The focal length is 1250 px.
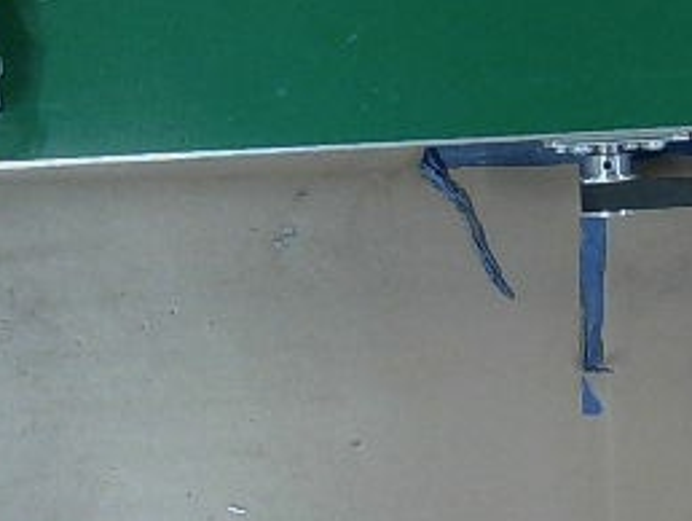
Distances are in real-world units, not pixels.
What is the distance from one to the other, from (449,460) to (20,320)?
6.79 inches

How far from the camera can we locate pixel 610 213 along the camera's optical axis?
428 millimetres

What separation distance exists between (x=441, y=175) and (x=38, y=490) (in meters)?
0.197

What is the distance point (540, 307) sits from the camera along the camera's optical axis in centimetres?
47.3

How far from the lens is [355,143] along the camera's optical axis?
0.405 meters

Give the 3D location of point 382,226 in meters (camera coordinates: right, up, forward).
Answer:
(0.014, 0.013, 0.477)

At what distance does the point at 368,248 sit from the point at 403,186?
0.027m

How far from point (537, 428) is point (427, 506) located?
53 mm

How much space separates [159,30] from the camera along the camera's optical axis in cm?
41.2

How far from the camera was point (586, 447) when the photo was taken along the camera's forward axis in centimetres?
47.4

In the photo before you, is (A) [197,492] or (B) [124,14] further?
(A) [197,492]

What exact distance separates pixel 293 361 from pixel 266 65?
126 millimetres

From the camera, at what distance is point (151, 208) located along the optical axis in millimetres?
486

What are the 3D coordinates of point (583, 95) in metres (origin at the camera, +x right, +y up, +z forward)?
(0.076, 0.053, 0.397)

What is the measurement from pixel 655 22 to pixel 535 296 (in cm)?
12.2

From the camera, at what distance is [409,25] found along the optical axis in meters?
0.403

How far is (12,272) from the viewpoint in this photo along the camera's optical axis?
19.39 inches

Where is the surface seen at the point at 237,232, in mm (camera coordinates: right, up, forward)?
(-41, 11, 483)

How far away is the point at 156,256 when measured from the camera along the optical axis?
48.7 cm

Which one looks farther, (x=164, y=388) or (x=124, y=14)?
(x=164, y=388)

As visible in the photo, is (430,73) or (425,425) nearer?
(430,73)
